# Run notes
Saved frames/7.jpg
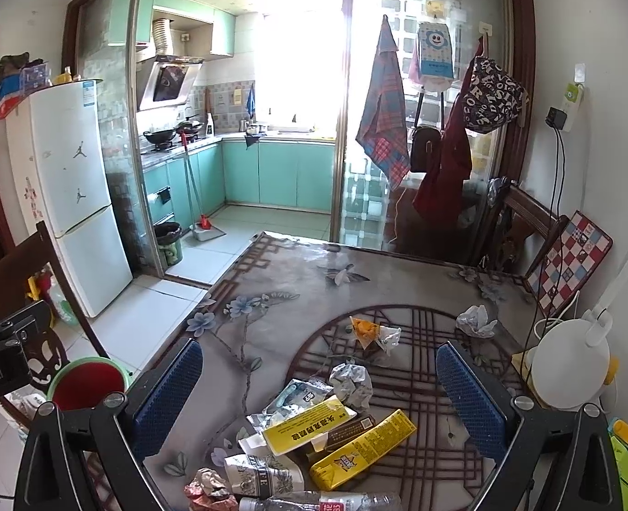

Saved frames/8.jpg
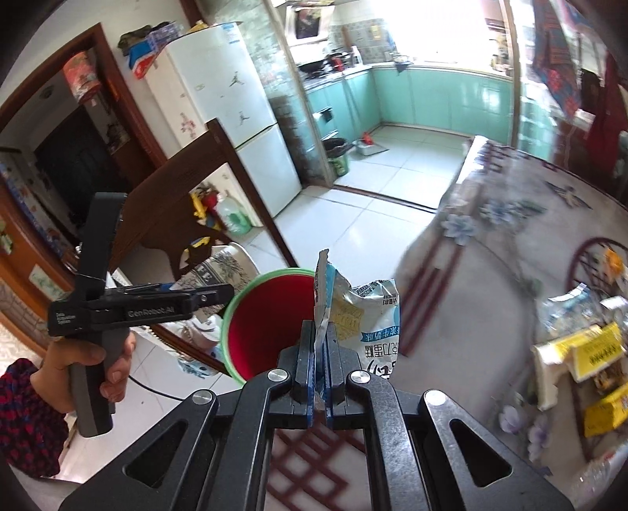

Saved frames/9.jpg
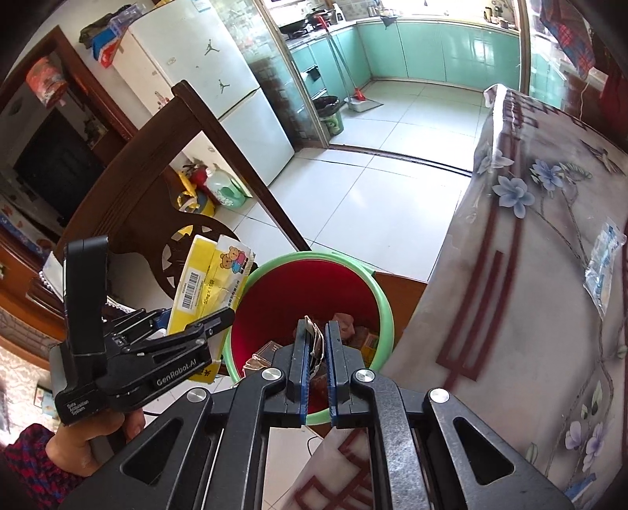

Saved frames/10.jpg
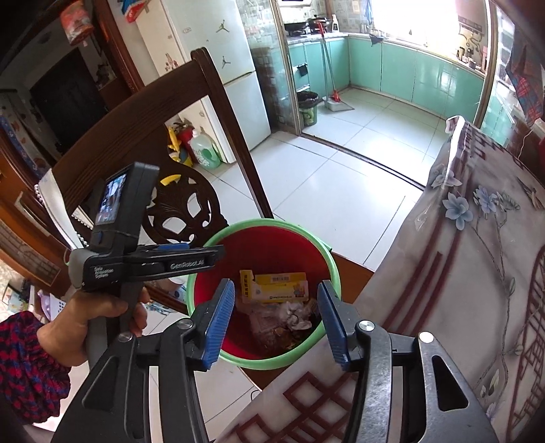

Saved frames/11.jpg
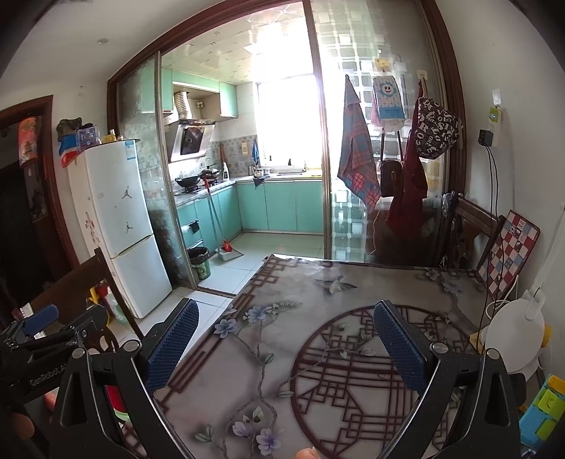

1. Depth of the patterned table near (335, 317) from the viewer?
Estimated at 20.0 inches.
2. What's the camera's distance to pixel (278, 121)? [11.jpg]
Roughly 115.2 inches from the viewpoint.
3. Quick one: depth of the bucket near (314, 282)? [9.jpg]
Estimated at 16.0 inches.
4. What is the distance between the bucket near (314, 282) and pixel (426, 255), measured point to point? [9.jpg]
It's about 30.0 inches.
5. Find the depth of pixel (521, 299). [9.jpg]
The depth is 6.3 inches.
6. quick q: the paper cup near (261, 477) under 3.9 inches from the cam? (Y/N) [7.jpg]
N.
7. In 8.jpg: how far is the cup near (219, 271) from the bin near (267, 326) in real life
I'd say 12.7 inches.
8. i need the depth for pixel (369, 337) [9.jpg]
About 16.8 inches.
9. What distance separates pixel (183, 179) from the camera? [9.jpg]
I'd say 57.1 inches.
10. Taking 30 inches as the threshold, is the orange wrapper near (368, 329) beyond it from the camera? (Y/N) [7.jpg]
N.
